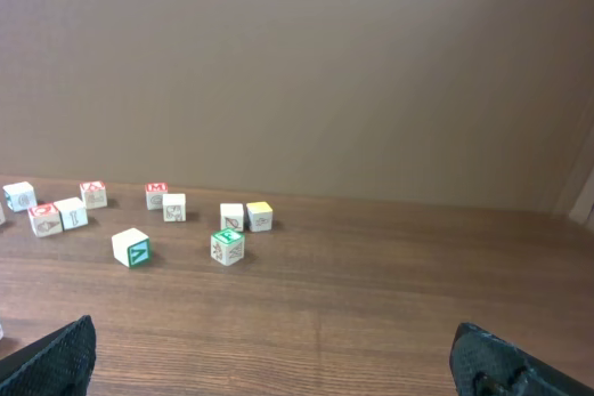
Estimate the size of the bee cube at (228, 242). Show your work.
Actual size: about 4.3 cm
Edge pixels: (228, 228), (228, 265)
Apparent size = 265 - 228 = 37 px
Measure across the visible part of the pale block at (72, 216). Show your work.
Actual size: about 3.9 cm
Edge pixels: (67, 199), (76, 227)
Apparent size = sqrt((76 - 67)^2 + (227 - 199)^2) = 29 px
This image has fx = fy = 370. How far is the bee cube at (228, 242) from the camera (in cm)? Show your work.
Depth = focal length * actual size / apparent size = 370 * 4.3 / 37 = 43.0 cm
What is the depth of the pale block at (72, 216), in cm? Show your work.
Depth = focal length * actual size / apparent size = 370 * 3.9 / 29 = 49.8 cm
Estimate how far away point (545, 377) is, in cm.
6.6
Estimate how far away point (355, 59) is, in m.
0.54
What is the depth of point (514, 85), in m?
0.56
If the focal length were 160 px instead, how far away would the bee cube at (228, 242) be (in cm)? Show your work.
Depth = focal length * actual size / apparent size = 160 * 4.3 / 37 = 18.6 cm
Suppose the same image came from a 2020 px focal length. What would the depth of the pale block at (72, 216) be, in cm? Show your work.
Depth = focal length * actual size / apparent size = 2020 * 3.9 / 29 = 271.7 cm
